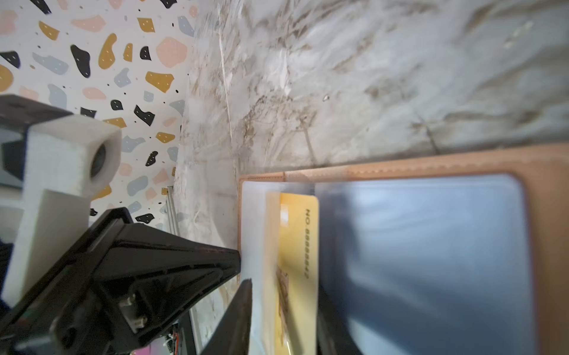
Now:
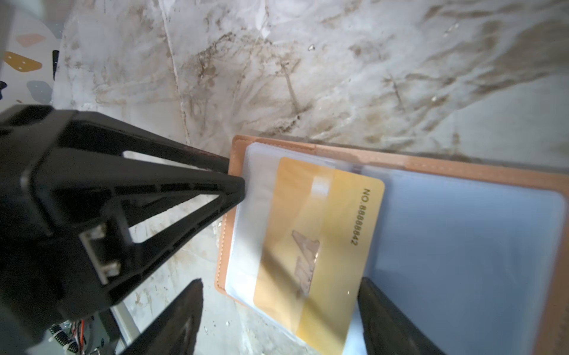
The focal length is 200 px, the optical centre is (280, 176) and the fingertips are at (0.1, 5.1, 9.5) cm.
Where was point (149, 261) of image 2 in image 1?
[166, 318]
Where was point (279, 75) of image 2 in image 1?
[299, 130]
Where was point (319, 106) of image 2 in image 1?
[335, 163]
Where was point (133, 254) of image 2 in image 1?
[157, 312]
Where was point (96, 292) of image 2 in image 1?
[130, 337]
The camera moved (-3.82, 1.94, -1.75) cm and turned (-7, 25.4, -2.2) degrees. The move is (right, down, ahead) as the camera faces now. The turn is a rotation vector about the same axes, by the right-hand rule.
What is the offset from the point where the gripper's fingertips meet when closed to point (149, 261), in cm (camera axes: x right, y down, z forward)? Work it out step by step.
Match in image 1: (166, 318)
Lens distortion: small
Corrected for the turn = (166, 318) rotated by (7, -25.4, 2.2) degrees = (10, 333)
Disparity in x = 10 - 149 = -139 px
Pixels from centre = 10 - 280 = -270 px
Depth = (focal length * move right - pixels from centre * move ahead) / disparity = (200 * (-3.82) - (-270) * (-1.75)) / (-139) = (-764 - 472.5) / (-139) = -1236.5 / (-139) = 8.9 cm
Right of the camera: about -5.9 cm
Down from the camera: about 3.6 cm
From the fingertips = (right, down, depth) - fingertips = (-5.9, 3.6, 8.9) - (0.1, 5.1, 9.5) = (-6.0, -1.5, -0.6) cm
Between the fingers? no
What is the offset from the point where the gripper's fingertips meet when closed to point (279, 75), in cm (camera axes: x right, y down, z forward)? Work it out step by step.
Match in image 1: (299, 130)
Lens distortion: small
Corrected for the turn = (299, 130) rotated by (7, -25.4, 2.2) degrees = (209, 98)
Disparity in x = 209 - 279 = -70 px
Pixels from centre = 209 - 280 = -71 px
Depth = (focal length * move right - pixels from centre * move ahead) / disparity = (200 * (-3.82) - (-71) * (-1.75)) / (-70) = (-764 - 124.25) / (-70) = -888.25 / (-70) = 12.7 cm
Right of the camera: about 0.0 cm
Down from the camera: about -6.0 cm
From the fingertips = (right, down, depth) - fingertips = (0.0, -6.0, 12.7) - (0.1, 5.1, 9.5) = (-0.1, -11.1, 3.2) cm
Between the fingers? no
